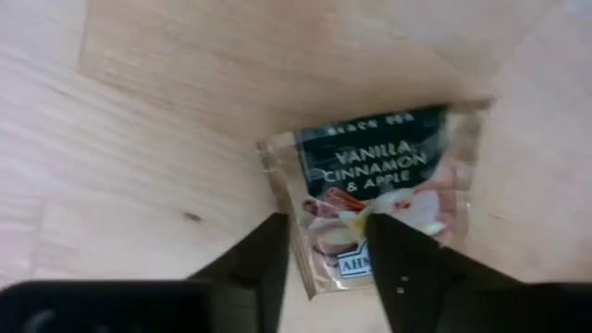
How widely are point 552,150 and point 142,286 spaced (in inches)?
4.81

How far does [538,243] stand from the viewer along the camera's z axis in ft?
0.376

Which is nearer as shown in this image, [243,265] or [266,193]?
[243,265]

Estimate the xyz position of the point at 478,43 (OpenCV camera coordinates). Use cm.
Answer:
(5.2, -3.5, 8.5)

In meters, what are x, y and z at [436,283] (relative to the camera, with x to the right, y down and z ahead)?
(0.028, 0.024, 0.061)

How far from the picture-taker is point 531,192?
0.341ft

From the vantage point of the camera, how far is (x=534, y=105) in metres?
0.093

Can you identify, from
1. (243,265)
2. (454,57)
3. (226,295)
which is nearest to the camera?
(226,295)

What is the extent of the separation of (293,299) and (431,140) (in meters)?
0.077

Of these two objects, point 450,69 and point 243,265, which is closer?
point 243,265

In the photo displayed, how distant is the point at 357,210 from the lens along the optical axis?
4.02 inches

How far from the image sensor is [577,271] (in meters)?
0.124

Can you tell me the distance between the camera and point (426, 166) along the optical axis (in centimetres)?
9.8

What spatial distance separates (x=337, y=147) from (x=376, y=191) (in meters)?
0.020

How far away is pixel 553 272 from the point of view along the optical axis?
4.86 inches

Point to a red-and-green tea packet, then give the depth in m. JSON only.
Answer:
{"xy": [379, 205], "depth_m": 0.101}

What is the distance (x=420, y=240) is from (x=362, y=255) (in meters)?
0.034

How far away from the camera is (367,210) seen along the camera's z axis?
0.102 m
